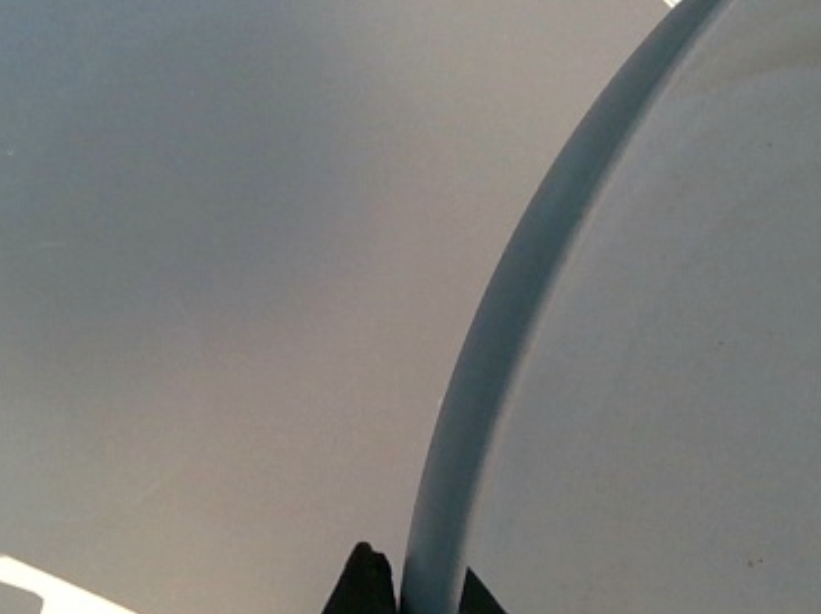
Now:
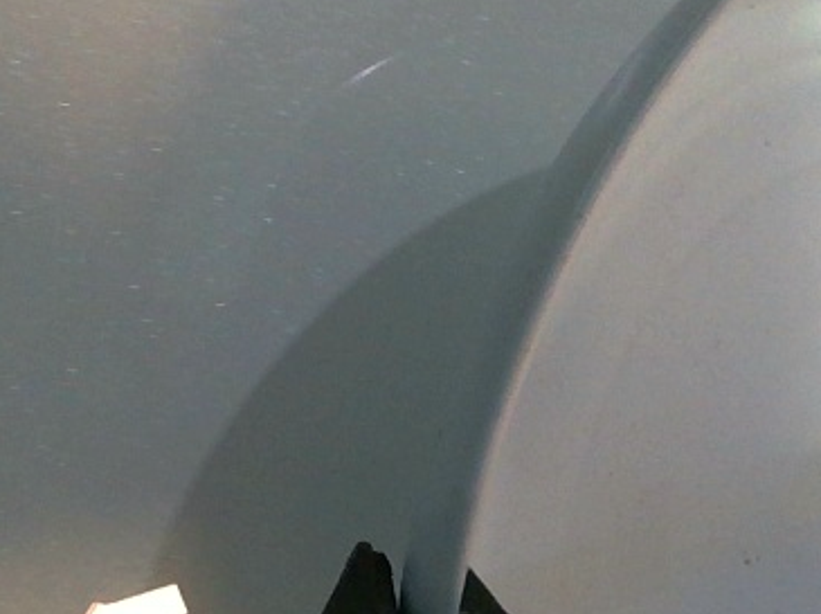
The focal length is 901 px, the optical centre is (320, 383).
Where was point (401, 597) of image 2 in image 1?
on the gripper
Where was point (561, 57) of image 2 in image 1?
out of view
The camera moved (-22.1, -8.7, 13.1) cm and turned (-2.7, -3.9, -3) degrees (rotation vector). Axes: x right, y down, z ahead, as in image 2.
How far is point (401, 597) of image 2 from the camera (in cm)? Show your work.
Same point in image 1: it moves with the camera, so can't triangulate
Estimated depth ≈ 8.7 cm
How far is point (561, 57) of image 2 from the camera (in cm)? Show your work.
Same point in image 1: out of view, so can't triangulate
Estimated depth ≈ 15.7 cm
